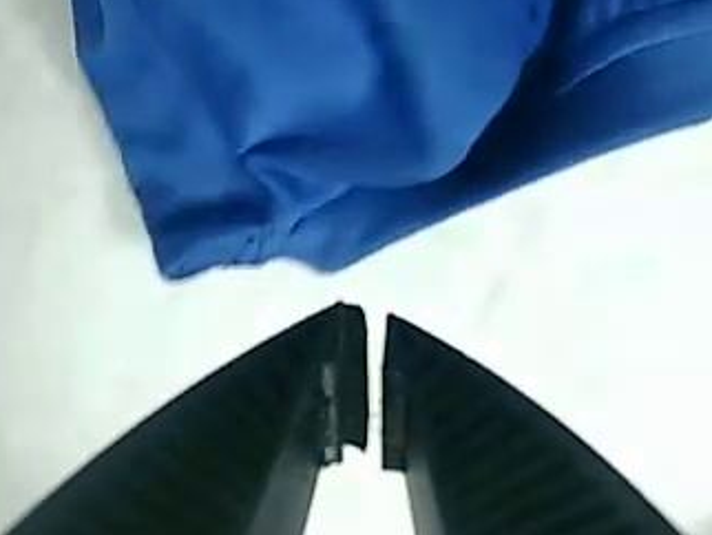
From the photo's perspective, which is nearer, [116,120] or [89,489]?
[89,489]

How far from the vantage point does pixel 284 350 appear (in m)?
0.131

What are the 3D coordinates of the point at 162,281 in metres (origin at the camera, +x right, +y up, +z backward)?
(-0.046, -0.003, -0.241)

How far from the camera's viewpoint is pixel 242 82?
0.217 metres

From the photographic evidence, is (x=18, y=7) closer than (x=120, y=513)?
No

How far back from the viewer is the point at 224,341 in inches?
9.71

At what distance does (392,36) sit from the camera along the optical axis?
21.5 centimetres

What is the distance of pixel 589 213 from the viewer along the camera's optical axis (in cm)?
23.5

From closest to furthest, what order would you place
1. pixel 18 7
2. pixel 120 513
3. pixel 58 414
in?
pixel 120 513 → pixel 18 7 → pixel 58 414

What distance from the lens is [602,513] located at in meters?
0.097

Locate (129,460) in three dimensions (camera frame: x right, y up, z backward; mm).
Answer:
(-23, -20, -107)

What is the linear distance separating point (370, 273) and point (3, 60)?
95 mm

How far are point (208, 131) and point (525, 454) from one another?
13.7 cm

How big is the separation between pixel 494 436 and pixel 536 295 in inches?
5.22

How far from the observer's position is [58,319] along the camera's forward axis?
0.802 ft

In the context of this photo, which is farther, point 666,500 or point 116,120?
point 666,500

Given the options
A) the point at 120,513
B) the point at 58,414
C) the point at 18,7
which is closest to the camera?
the point at 120,513

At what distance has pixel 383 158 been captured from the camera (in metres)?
0.225

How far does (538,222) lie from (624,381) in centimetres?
4.8

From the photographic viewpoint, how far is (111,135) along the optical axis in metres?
0.229

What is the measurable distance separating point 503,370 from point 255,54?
9.9cm

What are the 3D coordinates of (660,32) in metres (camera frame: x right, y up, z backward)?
(0.067, 0.052, -0.212)
